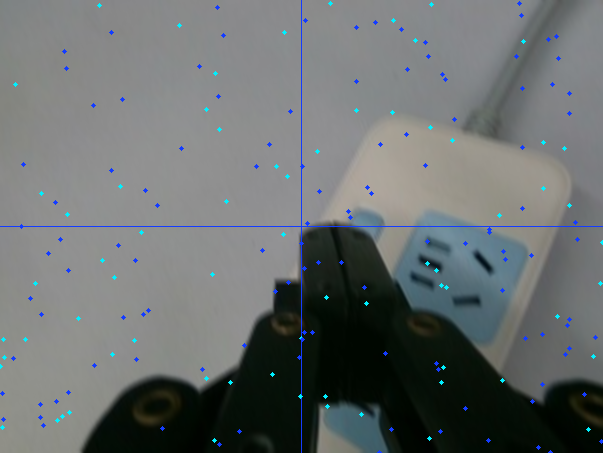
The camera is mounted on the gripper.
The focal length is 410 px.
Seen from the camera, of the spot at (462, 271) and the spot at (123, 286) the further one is the spot at (123, 286).
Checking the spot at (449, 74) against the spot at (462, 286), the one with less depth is the spot at (462, 286).
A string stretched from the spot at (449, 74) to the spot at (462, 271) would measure 4.1 in.
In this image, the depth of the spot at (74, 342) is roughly 7.5 in.
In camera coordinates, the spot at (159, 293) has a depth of 7.4 in.
